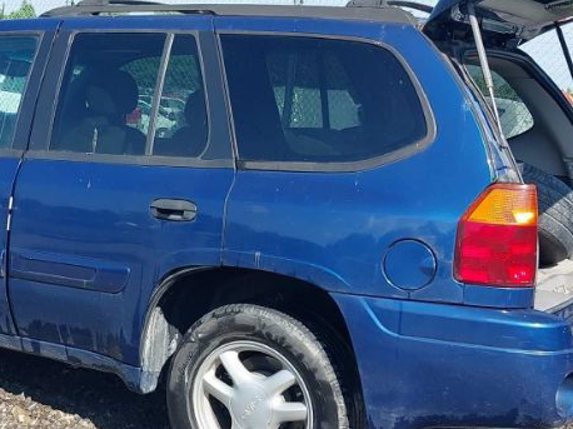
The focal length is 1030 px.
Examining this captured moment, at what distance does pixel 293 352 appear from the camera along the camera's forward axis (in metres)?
3.66

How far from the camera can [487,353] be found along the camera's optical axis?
3.38 meters

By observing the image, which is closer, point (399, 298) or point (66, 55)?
point (399, 298)

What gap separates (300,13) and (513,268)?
1.26 meters

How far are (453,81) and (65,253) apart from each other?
1608 mm

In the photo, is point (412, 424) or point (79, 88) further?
point (79, 88)

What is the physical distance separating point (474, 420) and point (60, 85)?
213cm

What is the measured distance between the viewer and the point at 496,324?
3382mm

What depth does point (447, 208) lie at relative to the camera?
3.41 meters

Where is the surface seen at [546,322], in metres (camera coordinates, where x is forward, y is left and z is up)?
(3.42, -0.83, -0.35)

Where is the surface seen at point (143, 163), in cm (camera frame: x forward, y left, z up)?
(395, 56, 20)

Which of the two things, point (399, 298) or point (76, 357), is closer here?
point (399, 298)

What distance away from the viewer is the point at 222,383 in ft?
12.6

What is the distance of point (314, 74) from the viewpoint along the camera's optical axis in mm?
3874

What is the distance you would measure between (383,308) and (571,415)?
28.1 inches

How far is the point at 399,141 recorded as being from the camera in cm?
357

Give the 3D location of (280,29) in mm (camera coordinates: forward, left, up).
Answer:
(3887, 24, 696)

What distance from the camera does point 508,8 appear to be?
4.18 metres

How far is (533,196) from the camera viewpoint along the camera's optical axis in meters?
3.43

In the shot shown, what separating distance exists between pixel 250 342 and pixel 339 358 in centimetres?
33

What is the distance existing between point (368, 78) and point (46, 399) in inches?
87.4
